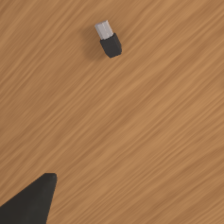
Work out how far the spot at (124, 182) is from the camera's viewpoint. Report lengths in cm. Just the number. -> 41.8
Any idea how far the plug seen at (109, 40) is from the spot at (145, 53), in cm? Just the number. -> 4.0
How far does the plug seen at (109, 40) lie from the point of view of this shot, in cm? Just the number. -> 31.1
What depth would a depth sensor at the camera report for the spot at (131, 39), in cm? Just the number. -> 32.0
